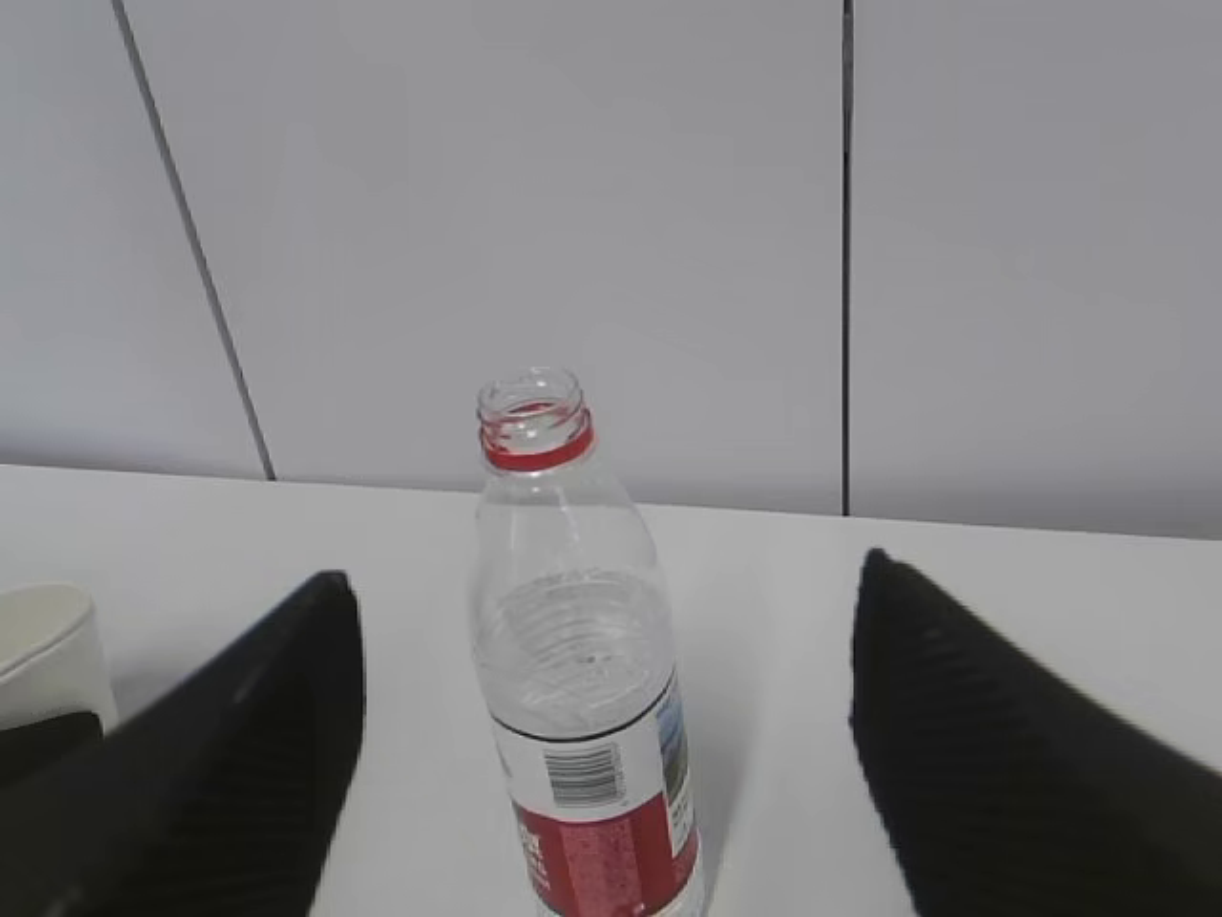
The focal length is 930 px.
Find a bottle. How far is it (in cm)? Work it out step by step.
Pixel: (583, 688)
Endpoints: (473, 662), (672, 635)
Size in the image = sqrt((672 - 473)^2 + (662 - 635)^2) = 201 px
Real size: about 6.2 cm
Depth = focal length * real size / size in the image = 930 * 6.2 / 201 = 28.7 cm
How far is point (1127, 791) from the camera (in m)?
0.071
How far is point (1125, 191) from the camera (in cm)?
44.4
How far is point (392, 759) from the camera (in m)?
0.443
